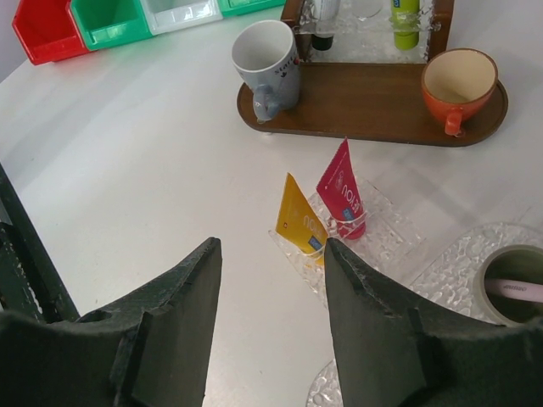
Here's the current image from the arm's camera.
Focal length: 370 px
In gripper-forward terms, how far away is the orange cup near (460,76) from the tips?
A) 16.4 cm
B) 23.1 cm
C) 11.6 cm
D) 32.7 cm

B)

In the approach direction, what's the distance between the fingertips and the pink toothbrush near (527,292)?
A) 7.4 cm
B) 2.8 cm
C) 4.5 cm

C)

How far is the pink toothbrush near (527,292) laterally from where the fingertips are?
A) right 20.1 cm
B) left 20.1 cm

A)

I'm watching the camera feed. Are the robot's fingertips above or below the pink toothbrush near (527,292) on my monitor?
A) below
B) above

B)

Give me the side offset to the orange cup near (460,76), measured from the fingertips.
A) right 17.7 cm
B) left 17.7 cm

A)

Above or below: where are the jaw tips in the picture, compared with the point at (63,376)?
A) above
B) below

A)

